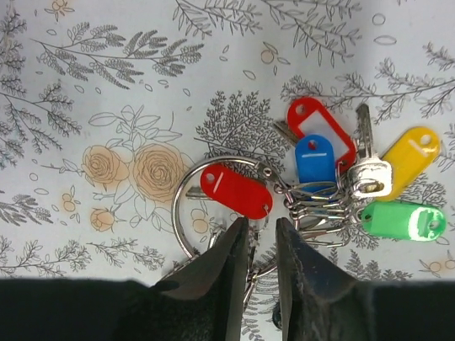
Operator: Pushing the yellow key seen at x=417, y=148 in a straight line until it touches the red tag seen at x=243, y=194: which way does the yellow key seen at x=417, y=148 travel in the camera's view, left or right?
Robot: left
Operator: Wiping the photo from its right edge toward its left edge, which gets reached sooner, the red tag seen at x=243, y=194 or the yellow key seen at x=417, y=148?
Robot: the yellow key
